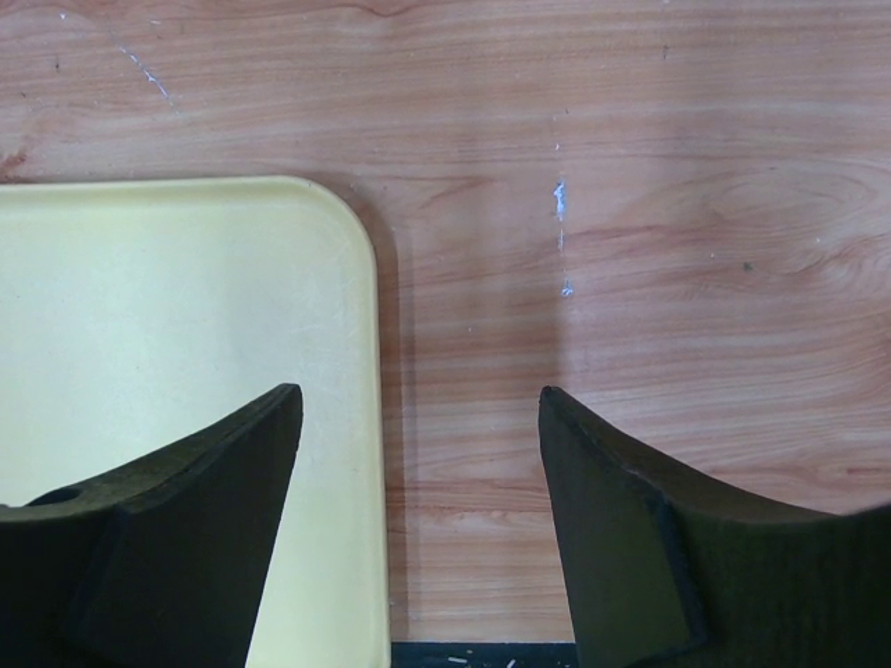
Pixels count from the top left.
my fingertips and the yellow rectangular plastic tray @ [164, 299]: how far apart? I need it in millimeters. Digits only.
123

